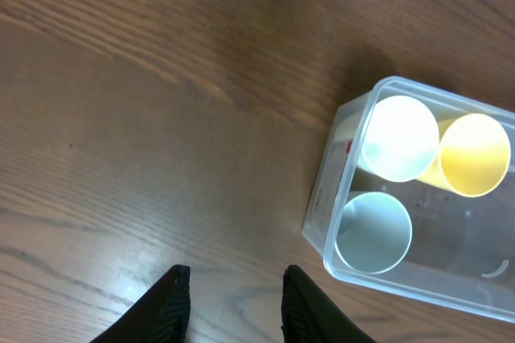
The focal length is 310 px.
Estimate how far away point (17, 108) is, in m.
0.33
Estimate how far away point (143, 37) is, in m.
0.33
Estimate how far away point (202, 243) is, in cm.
35.7
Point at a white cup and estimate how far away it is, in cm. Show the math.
Position in the image: (374, 234)
Edge pixels: (363, 272), (386, 195)
Size in the image = sqrt((386 - 363)^2 + (272 - 195)^2) = 80 px
Real size: about 7.7 cm
Distance from the camera = focal length * real size / size in the image = 310 * 7.7 / 80 = 29.8 cm
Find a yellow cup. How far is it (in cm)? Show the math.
Position in the image: (467, 171)
Edge pixels: (455, 193), (485, 116)
Size in the image = sqrt((485 - 455)^2 + (193 - 116)^2) = 83 px
Real size: about 7.6 cm
Distance from the camera = focal length * real size / size in the image = 310 * 7.6 / 83 = 28.4 cm
